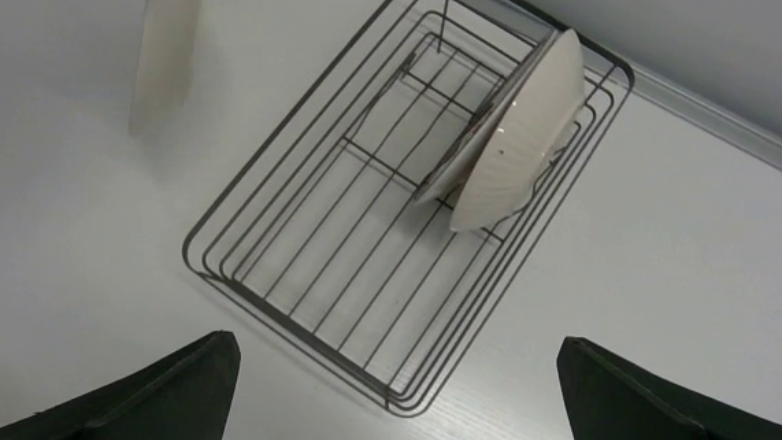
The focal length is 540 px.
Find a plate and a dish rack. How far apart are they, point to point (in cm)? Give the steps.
Plate: pixel (518, 154), depth ≈ 42.0 cm
Dish rack: pixel (317, 240), depth ≈ 57.2 cm
Difference in the image plane ≈ 19.1 cm
Depth difference = 57.2 - 42.0 = 15.2 cm
Straight-line distance = √(difference in the image plane² + depth difference²) = √(19.1² + 15.2²) = 24.4 cm
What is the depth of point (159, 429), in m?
0.103
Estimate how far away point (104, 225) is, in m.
0.565
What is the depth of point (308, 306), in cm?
55.4
